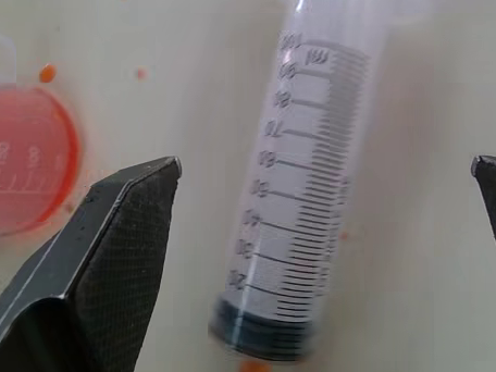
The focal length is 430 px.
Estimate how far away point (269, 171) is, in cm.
14.0
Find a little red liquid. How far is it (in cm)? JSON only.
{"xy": [13, 146], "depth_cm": 17.5}
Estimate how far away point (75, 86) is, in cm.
20.1
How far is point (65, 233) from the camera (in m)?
0.065
